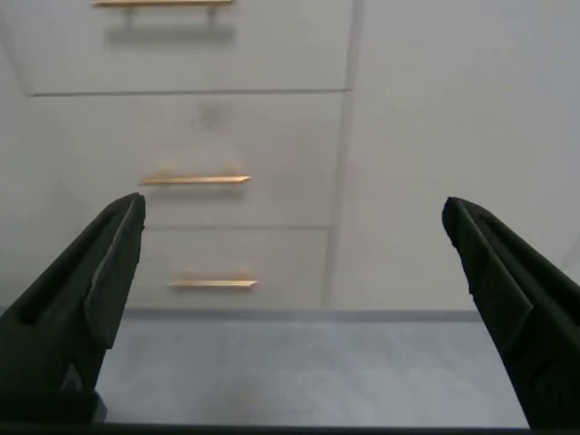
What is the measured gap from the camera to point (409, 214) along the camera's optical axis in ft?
2.041

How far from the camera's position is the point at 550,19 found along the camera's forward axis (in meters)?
0.440

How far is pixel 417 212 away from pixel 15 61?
1.894 feet

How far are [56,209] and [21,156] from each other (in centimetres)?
10.0

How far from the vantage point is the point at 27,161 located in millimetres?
548

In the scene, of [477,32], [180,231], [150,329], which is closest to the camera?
[477,32]

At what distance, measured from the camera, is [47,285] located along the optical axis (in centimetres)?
9.2

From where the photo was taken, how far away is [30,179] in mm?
569

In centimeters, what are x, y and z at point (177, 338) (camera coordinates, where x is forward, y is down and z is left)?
(82.9, 25.7, 24.0)

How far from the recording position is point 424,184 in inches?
22.96

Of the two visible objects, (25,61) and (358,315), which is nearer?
(25,61)

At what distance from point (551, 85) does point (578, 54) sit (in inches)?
1.49

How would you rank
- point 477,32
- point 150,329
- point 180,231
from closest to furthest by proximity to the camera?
point 477,32, point 180,231, point 150,329

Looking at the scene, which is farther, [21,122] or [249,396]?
[249,396]

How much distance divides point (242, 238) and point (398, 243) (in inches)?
10.08

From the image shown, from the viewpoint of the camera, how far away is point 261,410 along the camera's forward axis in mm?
728

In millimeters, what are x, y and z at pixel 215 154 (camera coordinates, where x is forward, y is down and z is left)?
(541, -88, 103)

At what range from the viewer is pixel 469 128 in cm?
52.5

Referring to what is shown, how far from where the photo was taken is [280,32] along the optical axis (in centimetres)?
43.9

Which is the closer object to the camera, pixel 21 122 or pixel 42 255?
pixel 21 122

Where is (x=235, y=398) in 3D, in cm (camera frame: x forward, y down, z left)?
(74.3, 34.1, 10.5)

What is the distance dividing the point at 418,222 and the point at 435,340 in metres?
0.338

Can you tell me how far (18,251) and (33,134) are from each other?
10.62 inches
